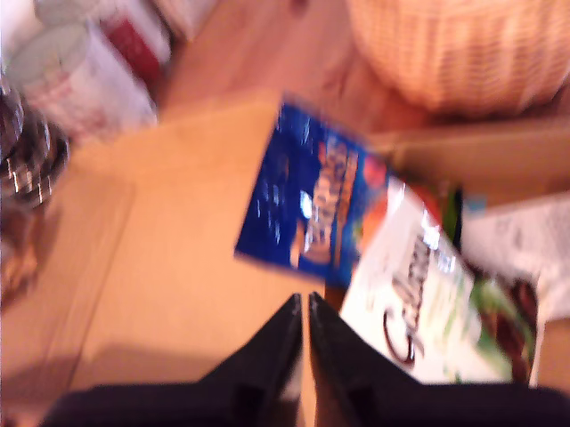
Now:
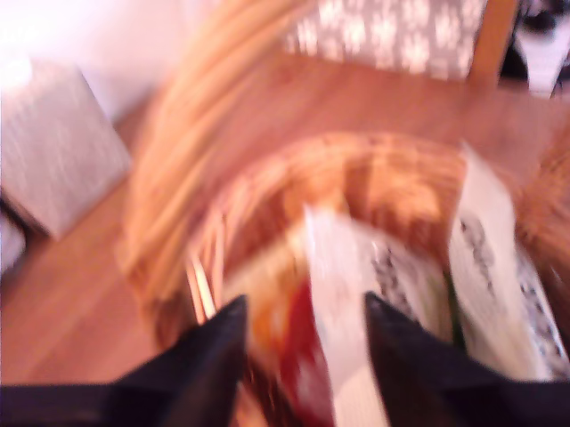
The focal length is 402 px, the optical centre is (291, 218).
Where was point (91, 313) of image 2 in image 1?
[238, 71]
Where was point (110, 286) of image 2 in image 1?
[245, 55]
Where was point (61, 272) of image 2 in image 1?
[204, 57]
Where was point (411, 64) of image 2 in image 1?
out of view
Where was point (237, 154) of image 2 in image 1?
out of view
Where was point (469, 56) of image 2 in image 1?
out of view
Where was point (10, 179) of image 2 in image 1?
out of view
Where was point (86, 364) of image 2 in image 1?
[247, 95]
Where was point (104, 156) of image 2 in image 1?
out of view
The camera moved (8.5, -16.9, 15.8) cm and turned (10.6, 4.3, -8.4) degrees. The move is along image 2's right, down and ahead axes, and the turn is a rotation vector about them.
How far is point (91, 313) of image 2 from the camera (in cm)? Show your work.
Same point in image 1: (238, 71)
Lens distortion: small
Corrected for the turn = (238, 71) rotated by (-10.6, -4.3, 8.4) degrees = (226, 142)
Shift in y = 142 - 313 = -171 px
Pixels from centre = 142 - 218 = -76 px
Depth = (focal length * move down - pixels from centre * move ahead) / shift = (402 * (-16.9) - (-76) * 15.8) / (-171) = (-6793.8 - (-1200.8)) / (-171) = -5593 / (-171) = 32.7 cm
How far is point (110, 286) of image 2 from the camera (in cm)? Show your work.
Same point in image 1: (245, 55)
Lens distortion: small
Corrected for the turn = (245, 55) rotated by (-10.6, -4.3, 8.4) degrees = (236, 128)
Shift in y = 128 - 286 = -158 px
Pixels from centre = 128 - 218 = -90 px
Depth = (focal length * move down - pixels from centre * move ahead) / shift = (402 * (-16.9) - (-90) * 15.8) / (-158) = (-6793.8 - (-1422)) / (-158) = -5371.8 / (-158) = 34.0 cm
